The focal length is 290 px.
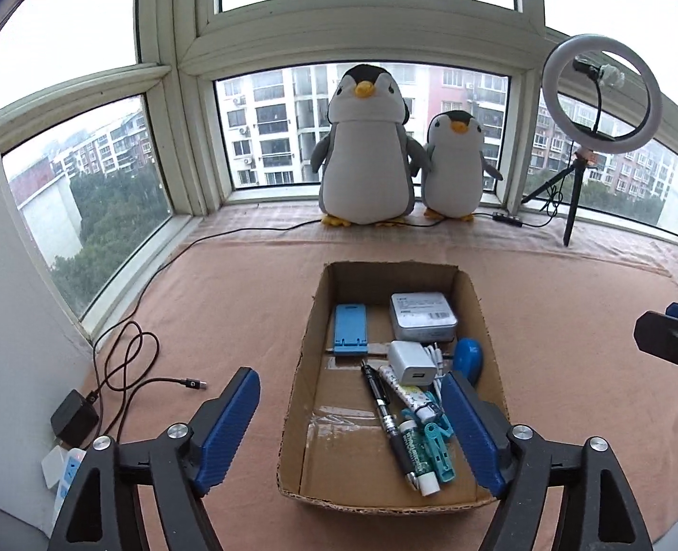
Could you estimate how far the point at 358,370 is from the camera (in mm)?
300

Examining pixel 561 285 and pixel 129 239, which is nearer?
pixel 561 285

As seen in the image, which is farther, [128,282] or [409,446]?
[128,282]

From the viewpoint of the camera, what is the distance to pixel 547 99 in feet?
1.19

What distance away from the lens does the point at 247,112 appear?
569mm

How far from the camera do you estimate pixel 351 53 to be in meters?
0.44

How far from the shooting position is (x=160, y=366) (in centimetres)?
31.4

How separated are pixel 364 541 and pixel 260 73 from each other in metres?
0.77

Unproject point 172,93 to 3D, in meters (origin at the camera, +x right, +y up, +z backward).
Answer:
(-0.355, 0.390, -0.454)

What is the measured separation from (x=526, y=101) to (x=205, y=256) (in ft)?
2.31

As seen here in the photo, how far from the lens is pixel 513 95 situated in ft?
1.46

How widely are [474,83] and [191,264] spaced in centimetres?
66.7

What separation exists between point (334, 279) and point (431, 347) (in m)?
0.14

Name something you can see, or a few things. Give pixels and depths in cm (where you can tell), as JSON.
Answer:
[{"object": "patterned tube", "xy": [409, 391], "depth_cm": 24.9}, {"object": "blue phone stand", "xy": [349, 325], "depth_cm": 34.0}, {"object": "grey tin", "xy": [423, 317], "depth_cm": 30.5}, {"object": "white power strip", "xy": [72, 464]}, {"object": "tripod", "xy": [601, 94]}, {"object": "open cardboard box", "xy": [302, 386], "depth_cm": 24.4}]

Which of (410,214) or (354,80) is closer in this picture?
(354,80)

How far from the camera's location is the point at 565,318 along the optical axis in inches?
12.92

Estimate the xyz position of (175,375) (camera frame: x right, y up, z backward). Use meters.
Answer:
(-0.203, -0.120, -0.304)

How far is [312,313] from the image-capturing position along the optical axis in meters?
0.29
